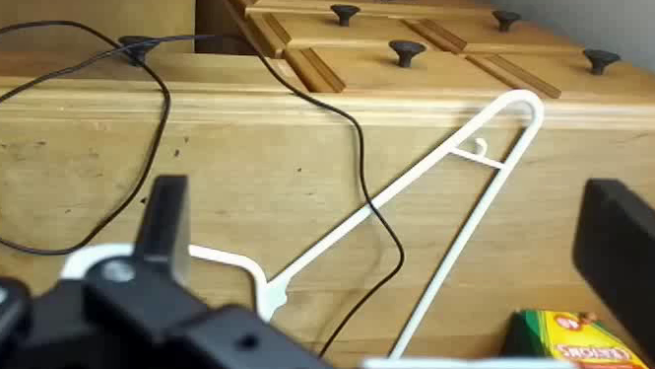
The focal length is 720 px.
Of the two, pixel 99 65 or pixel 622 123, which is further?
pixel 622 123

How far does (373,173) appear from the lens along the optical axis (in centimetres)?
51.5

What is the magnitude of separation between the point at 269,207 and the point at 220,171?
0.046m

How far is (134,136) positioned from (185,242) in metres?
0.322

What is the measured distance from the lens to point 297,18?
0.716m

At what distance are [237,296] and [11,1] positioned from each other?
417 millimetres

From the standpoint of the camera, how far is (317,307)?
0.554 metres

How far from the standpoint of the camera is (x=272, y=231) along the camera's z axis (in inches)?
20.21

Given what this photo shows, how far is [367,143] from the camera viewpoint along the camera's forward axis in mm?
504

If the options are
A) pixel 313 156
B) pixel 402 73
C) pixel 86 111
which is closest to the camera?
pixel 86 111

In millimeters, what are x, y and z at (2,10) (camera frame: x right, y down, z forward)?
(-338, -181, 709)

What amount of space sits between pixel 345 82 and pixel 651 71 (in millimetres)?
377

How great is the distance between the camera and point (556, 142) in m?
0.547

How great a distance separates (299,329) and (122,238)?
15.7cm

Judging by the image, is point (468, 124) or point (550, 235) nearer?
point (468, 124)

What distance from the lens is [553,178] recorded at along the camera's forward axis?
1.841 feet

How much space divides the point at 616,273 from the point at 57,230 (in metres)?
0.393

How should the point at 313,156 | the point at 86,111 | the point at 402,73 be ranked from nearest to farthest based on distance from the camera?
the point at 86,111 → the point at 313,156 → the point at 402,73

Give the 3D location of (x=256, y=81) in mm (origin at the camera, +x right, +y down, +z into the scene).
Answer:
(-49, -70, 488)

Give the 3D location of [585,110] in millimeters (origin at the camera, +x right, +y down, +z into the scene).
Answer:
(184, -54, 546)

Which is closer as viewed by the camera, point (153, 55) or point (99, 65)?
point (99, 65)

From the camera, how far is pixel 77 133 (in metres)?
0.440

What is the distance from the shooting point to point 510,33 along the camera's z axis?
2.502 ft
